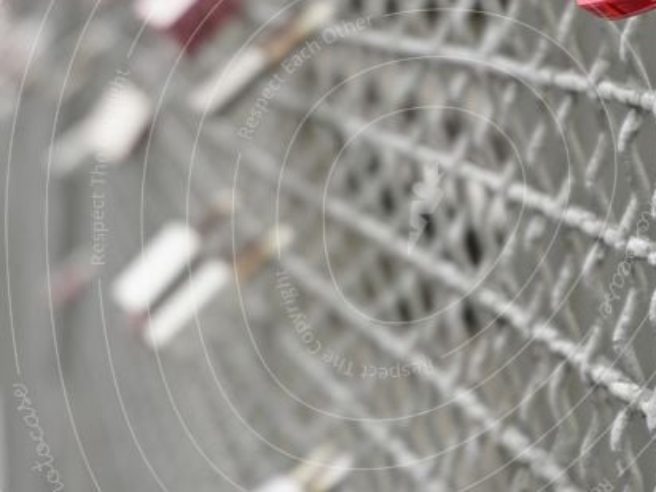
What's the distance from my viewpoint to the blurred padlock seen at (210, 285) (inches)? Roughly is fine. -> 36 inches.
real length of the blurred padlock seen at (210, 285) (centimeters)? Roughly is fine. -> 7 centimeters.
